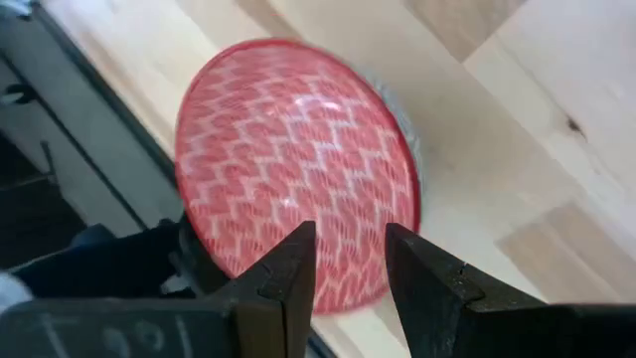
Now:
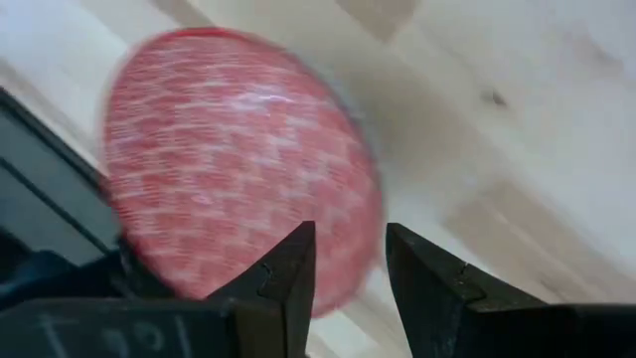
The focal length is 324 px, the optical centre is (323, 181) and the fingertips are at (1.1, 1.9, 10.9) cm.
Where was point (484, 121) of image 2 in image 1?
[556, 146]
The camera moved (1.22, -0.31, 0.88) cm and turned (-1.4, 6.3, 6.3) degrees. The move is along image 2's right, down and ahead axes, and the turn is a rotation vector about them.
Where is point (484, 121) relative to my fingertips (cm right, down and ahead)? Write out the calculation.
Match in image 1: (556, 146)
Lens distortion: small, but the parallax is too slight for a reliable depth
Depth by eye: about 12.9 cm
Right of the camera = (x - centre x) * depth / focal length = (484 - 323) * 12.9 / 324 = 6.4 cm
Down from the camera = (y - centre y) * depth / focal length = (121 - 181) * 12.9 / 324 = -2.4 cm
Offset = (right, down, depth) - fingertips = (6.4, -2.4, 12.9) - (1.1, 1.9, 10.9) = (5.3, -4.3, 2.0) cm
Between the fingers? no
